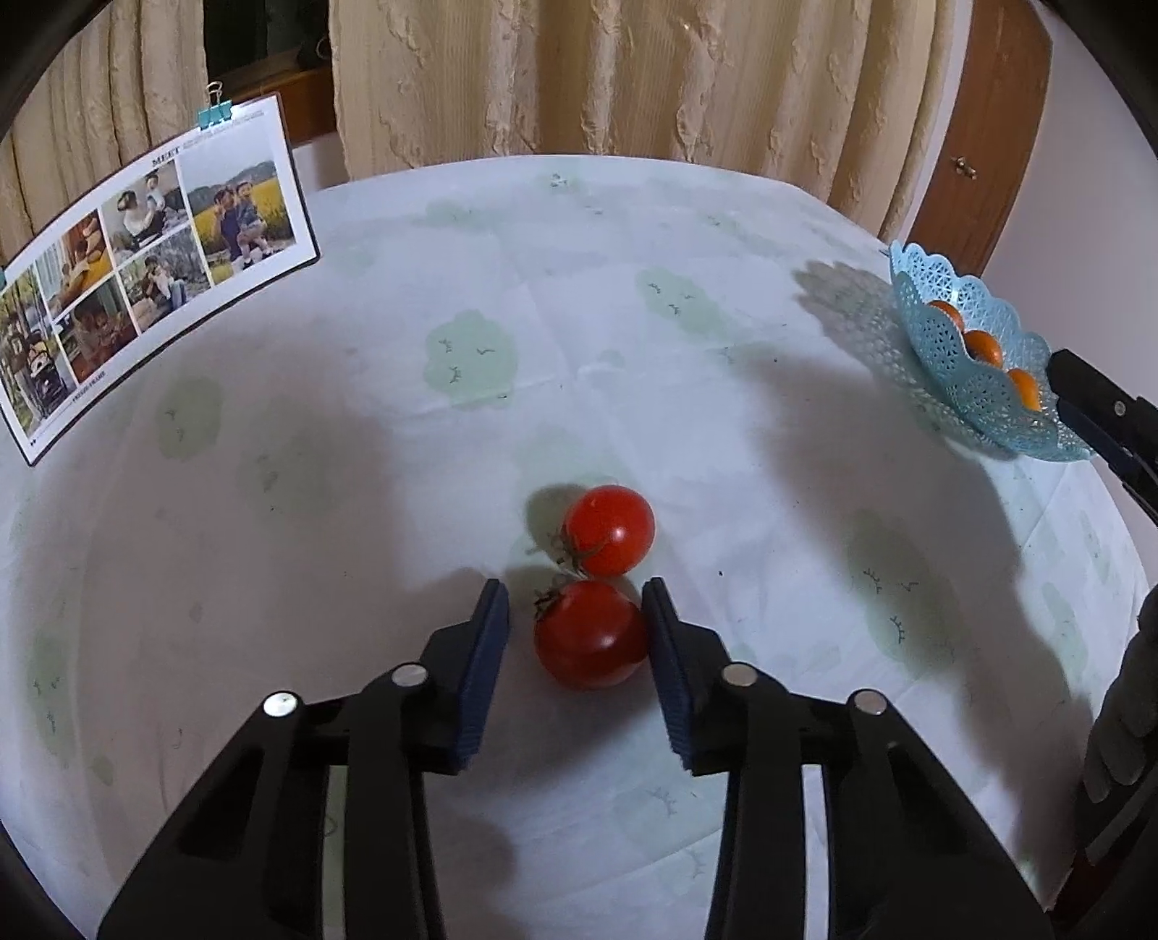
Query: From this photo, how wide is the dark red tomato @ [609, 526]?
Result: about 2.6 centimetres
